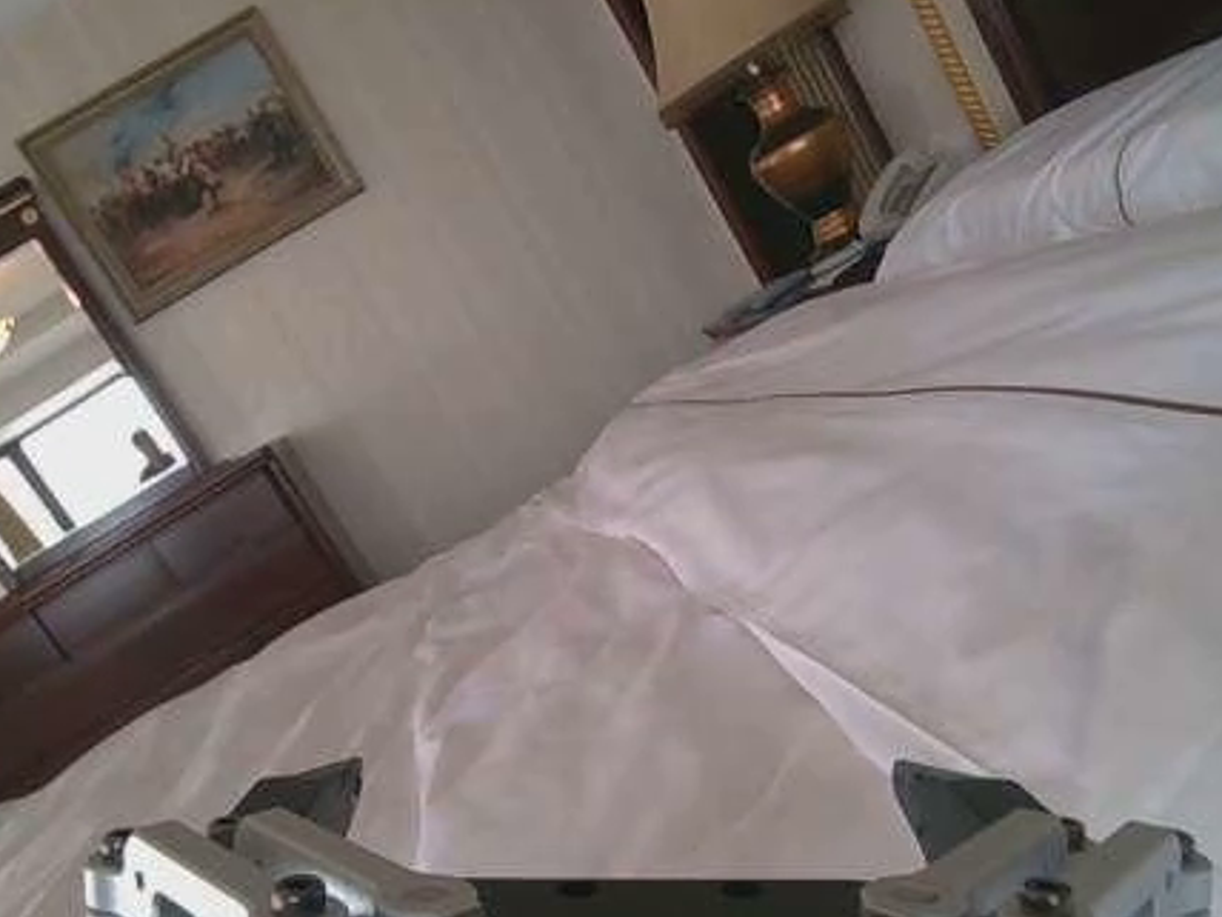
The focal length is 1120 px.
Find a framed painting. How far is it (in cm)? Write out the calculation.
Pixel: (206, 158)
Opposite edges: (80, 231), (308, 95)
Apparent size = √((308 − 80)² + (231 − 95)²) = 265 px
Real size ≈ 77.3 cm
Depth = focal length × real size / apparent size = 1120 × 77.3 / 265 = 326.7 cm
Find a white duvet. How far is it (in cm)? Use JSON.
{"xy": [1214, 624], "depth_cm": 32.9}
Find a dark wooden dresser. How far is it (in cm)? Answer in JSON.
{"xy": [175, 595], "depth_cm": 294.7}
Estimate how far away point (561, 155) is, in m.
3.43
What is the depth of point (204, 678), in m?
2.99
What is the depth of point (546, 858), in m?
0.54
